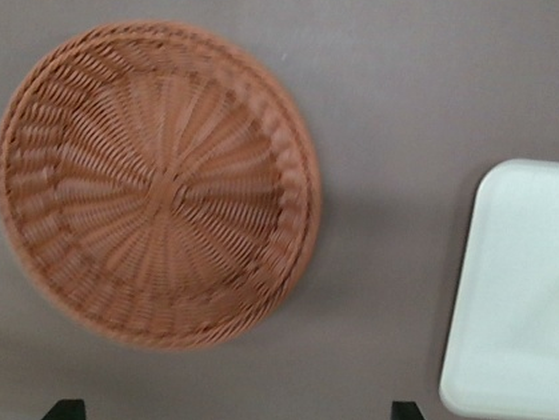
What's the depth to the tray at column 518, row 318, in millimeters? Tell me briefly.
The tray at column 518, row 318 sits 513 millimeters from the camera.
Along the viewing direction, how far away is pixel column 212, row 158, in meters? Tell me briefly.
In camera coordinates, pixel column 212, row 158 has a depth of 0.487 meters.
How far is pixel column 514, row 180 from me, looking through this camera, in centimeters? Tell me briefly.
Seen from the camera, pixel column 514, row 180 lies at a depth of 48.5 centimeters.
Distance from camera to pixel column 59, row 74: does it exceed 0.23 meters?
yes
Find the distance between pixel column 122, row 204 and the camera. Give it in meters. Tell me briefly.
Relative to the camera, pixel column 122, row 204 sits at a depth of 0.504 meters.
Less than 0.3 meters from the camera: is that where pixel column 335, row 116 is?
no
